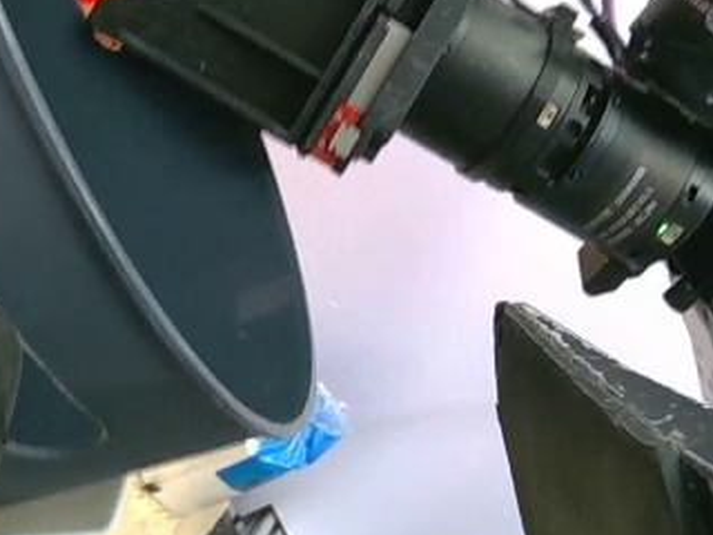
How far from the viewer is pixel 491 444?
2.873 feet

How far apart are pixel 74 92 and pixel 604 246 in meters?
0.19

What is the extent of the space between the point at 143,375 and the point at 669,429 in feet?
0.31

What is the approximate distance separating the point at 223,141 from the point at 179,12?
0.04 metres

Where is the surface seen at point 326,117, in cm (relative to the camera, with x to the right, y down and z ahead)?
(-1.0, -4.7, 26.6)

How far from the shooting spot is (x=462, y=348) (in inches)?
33.99

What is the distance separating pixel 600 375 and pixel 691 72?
0.630 feet

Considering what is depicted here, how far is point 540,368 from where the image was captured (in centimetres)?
12.3

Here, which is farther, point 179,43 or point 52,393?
point 179,43

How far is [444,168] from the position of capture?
0.84m

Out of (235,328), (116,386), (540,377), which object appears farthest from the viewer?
(235,328)

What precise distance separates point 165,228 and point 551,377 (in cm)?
19.0

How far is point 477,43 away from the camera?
0.27 metres

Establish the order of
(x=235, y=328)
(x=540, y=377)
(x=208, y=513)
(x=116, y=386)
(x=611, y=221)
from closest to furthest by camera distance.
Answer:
(x=540, y=377) < (x=116, y=386) < (x=235, y=328) < (x=611, y=221) < (x=208, y=513)

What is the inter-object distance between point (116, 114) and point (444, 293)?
60.1cm

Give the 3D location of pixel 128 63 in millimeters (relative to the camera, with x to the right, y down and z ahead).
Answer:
(-76, -68, 281)

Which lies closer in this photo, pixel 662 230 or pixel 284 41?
pixel 284 41

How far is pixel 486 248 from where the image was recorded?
2.762ft

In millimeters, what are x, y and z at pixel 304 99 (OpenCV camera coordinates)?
(-17, -55, 279)

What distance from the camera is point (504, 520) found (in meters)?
0.89

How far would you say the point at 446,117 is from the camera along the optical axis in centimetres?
28.1

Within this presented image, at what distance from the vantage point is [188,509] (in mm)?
781

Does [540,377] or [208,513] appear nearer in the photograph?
[540,377]
